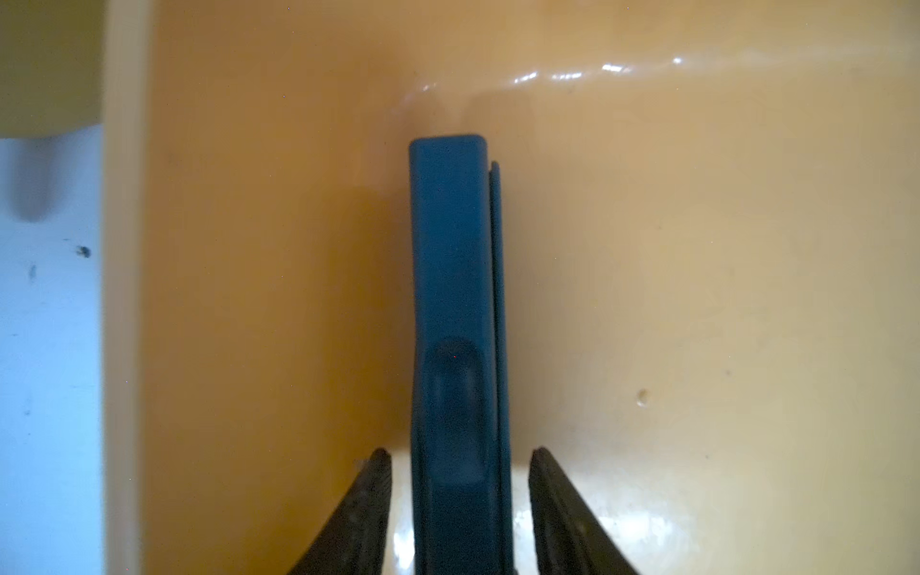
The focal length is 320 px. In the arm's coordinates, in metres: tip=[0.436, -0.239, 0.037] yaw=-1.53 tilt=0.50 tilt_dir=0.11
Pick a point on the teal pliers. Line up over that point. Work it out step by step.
Teal pliers: pixel (451, 278)
Where the gripper would land: (458, 463)
Gap right in the picture ≈ -0.001 m
Gap up in the picture ≈ 0.050 m
Picture right, in the arm's axes = (cos(yaw), sin(yaw)) = (cos(-1.53), sin(-1.53)) = (0.041, -0.999)
Picture up, in the arm's axes = (-sin(yaw), cos(yaw)) = (0.999, 0.041)
Move = gap right * picture right + gap up * picture up = -0.001 * (0.041, -0.999) + 0.050 * (0.999, 0.041) = (0.050, 0.003) m
Target = tip + move = (0.436, -0.239) + (0.050, 0.003) = (0.486, -0.236) m
Length of the move = sqrt(0.050^2 + 0.003^2) = 0.050 m
Lined up before the move (within 0.02 m)? 0.050 >= 0.02, so no
